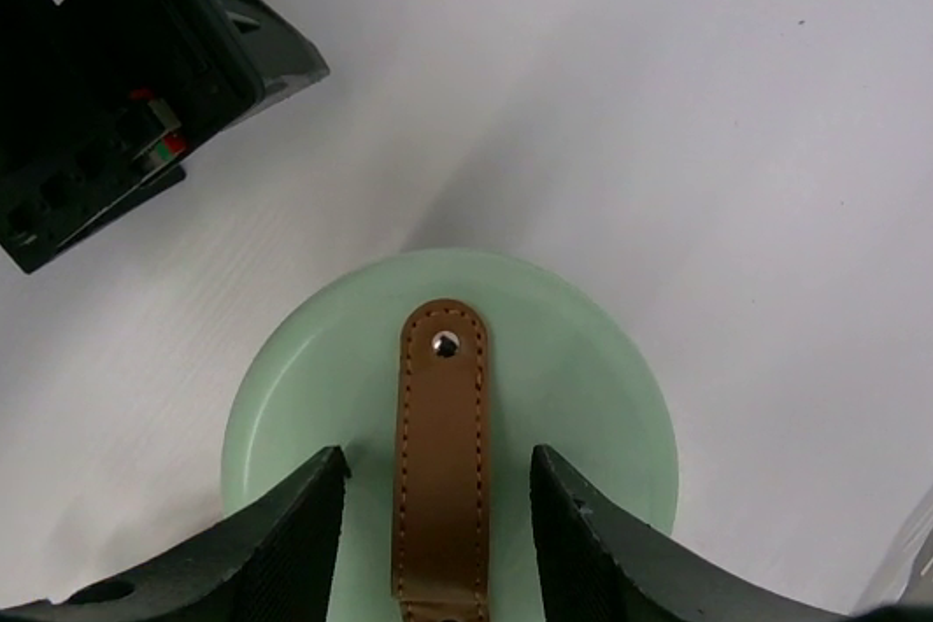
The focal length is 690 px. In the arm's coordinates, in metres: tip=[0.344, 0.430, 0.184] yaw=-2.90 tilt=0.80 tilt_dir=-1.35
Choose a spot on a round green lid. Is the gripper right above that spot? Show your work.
Round green lid: pixel (576, 389)
Spot straight below the gripper: (431, 454)
Gap right in the image ~ 0.032 m
Gap up in the image ~ 0.014 m
Image right, in the arm's axes = (cos(yaw), sin(yaw)) = (cos(-2.90), sin(-2.90)) = (-0.971, -0.239)
Image up, in the arm's axes = (-sin(yaw), cos(yaw)) = (0.239, -0.971)
Move = gap right * image right + gap up * image up = 0.032 * (-0.971, -0.239) + 0.014 * (0.239, -0.971) = (-0.028, -0.021) m
Target = tip + move = (0.344, 0.430) + (-0.028, -0.021) = (0.316, 0.409) m
Length of the move = sqrt((-0.028)**2 + (-0.021)**2) = 0.035 m
Lined up (within 0.02 m)? 0.035 >= 0.02, so no
